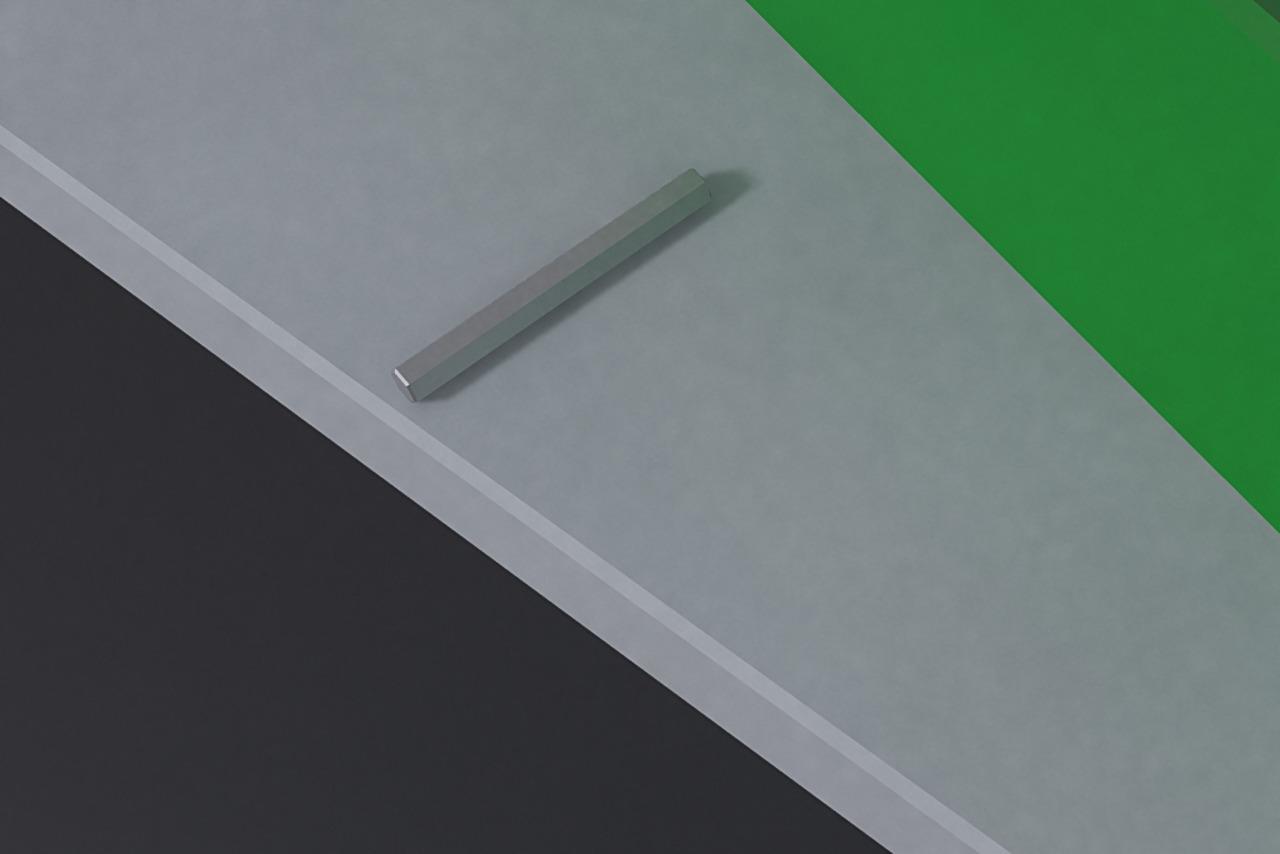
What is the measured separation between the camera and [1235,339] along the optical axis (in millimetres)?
242

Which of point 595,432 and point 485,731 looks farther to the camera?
point 485,731

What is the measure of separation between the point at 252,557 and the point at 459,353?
2.634 feet

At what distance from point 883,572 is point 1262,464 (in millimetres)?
56

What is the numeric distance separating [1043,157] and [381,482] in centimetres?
83.6

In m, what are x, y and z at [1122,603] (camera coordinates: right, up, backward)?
(0.069, -0.025, -0.255)

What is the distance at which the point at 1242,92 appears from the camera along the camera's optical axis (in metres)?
0.213

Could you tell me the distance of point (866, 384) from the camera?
27.1cm

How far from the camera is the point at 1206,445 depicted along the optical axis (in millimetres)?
263

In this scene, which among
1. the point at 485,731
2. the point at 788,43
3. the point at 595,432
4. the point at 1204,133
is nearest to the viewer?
the point at 1204,133

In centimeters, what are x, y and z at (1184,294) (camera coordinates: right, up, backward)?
(7.5, 1.8, -24.6)

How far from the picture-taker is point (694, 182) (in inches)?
11.03

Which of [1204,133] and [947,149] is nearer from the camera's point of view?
[1204,133]

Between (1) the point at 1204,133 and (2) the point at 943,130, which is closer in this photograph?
(1) the point at 1204,133

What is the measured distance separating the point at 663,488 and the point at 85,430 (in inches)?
34.65

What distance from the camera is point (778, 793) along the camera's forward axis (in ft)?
3.212

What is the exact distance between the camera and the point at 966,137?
27.0cm

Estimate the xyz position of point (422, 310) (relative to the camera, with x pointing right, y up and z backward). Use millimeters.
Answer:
(-34, 18, -277)

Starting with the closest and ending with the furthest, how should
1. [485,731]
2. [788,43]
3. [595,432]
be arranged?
[595,432], [788,43], [485,731]

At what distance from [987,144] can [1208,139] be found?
0.048 m

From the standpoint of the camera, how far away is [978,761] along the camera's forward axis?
24.5 cm

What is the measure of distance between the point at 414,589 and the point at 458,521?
758 mm

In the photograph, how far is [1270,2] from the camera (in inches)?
11.82
